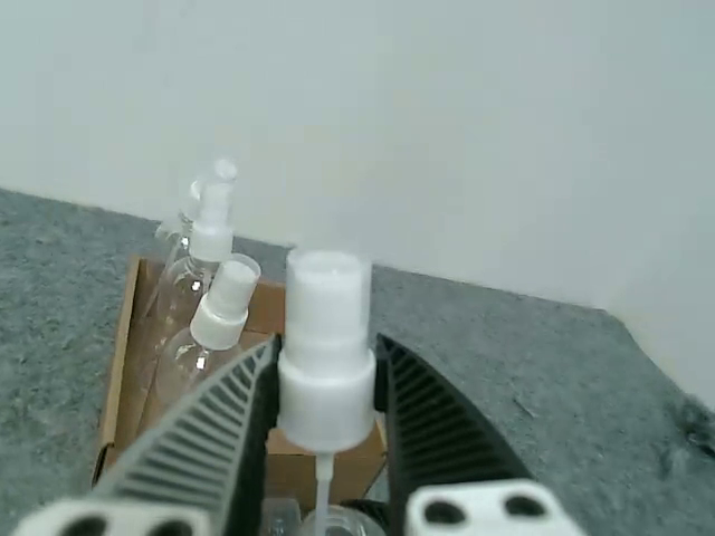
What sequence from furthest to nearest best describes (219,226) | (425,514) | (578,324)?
(578,324)
(219,226)
(425,514)

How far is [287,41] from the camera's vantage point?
511 mm

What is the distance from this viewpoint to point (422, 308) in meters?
0.61

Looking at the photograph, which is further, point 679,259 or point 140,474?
point 679,259

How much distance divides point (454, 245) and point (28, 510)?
56.4cm

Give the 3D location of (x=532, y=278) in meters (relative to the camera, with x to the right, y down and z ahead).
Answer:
(0.271, 0.009, 0.775)

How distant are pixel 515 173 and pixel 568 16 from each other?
18.8cm

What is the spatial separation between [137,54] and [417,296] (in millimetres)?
398

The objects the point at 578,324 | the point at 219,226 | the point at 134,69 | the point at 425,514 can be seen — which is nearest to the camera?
the point at 425,514

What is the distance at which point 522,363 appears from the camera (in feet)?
1.94

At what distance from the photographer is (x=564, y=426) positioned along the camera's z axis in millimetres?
528

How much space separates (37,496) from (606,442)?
20.04 inches

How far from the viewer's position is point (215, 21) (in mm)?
484

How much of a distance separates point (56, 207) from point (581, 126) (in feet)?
2.03

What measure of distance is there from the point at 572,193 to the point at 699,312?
25.2 centimetres

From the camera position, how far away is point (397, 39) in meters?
0.54

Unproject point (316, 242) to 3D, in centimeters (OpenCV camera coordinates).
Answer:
(-5.0, -3.9, 65.3)

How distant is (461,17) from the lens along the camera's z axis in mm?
540

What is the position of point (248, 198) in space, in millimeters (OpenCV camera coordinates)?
(-127, -88, 599)

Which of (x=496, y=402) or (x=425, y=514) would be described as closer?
(x=425, y=514)

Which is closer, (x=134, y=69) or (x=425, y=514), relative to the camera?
(x=425, y=514)

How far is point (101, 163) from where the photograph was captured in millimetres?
532

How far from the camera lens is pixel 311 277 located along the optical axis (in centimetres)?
11.2
